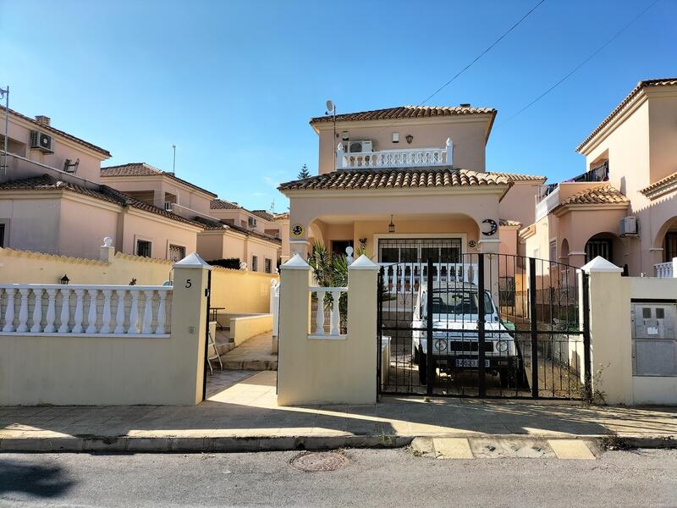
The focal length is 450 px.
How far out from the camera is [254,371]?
362 inches

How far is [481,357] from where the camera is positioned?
659 centimetres

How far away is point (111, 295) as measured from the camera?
6.73m

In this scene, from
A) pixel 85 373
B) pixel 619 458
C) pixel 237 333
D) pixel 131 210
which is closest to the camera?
pixel 619 458

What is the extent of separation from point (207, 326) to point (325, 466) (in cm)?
308

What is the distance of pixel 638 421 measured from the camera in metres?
5.60

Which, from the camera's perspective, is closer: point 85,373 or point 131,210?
point 85,373

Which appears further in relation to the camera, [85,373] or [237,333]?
[237,333]

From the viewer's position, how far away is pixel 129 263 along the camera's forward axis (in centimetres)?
1388

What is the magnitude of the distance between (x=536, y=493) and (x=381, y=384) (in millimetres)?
3289

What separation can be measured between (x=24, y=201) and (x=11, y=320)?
1009cm

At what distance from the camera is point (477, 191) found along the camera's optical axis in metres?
12.3

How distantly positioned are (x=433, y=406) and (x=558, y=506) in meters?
2.69

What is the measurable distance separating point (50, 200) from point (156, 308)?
10670mm

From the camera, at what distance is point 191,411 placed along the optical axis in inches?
241

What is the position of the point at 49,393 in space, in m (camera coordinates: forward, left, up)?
(6.52, 4.18, -2.01)

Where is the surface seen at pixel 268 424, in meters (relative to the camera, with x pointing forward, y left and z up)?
(5.58, 0.86, -2.11)

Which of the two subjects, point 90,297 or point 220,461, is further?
point 90,297

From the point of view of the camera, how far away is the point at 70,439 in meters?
5.13

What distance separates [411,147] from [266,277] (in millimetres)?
9354

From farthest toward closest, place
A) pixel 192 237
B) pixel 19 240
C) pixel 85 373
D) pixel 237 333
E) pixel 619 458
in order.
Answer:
pixel 192 237, pixel 19 240, pixel 237 333, pixel 85 373, pixel 619 458

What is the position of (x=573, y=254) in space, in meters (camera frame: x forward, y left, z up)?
(14.05, -7.32, -0.01)

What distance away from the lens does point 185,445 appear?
5.09 m
